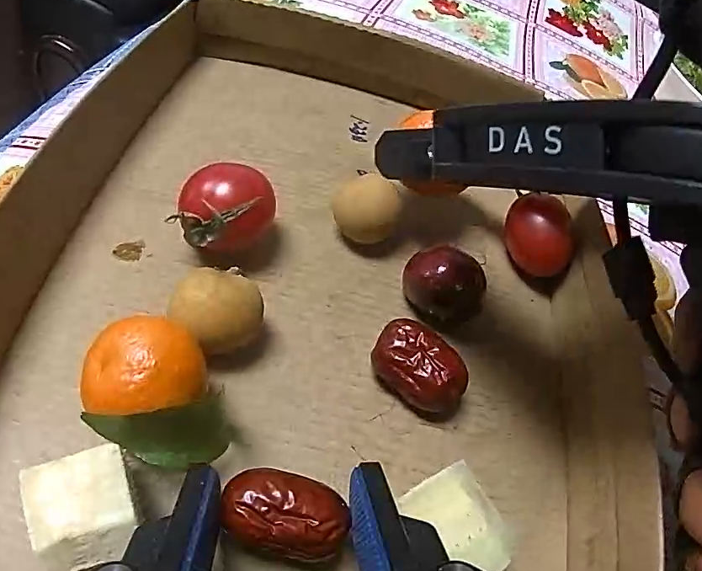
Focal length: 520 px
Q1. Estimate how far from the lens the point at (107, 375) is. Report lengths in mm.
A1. 109mm

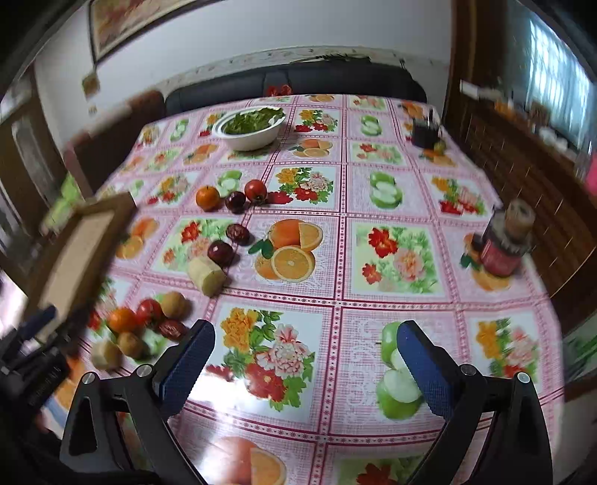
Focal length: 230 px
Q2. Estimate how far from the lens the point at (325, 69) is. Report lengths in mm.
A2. 1087mm

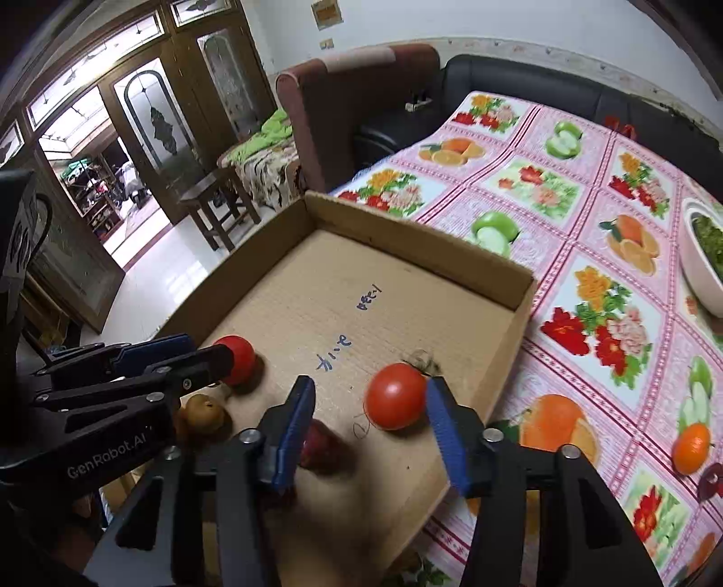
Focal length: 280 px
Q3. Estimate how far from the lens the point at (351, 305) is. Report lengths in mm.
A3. 195mm

